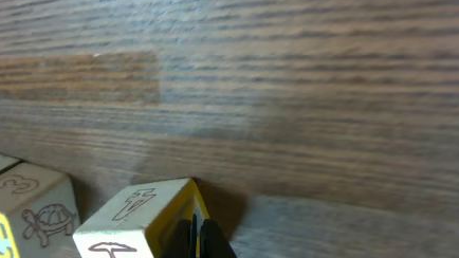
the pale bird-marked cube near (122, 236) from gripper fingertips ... 2cm
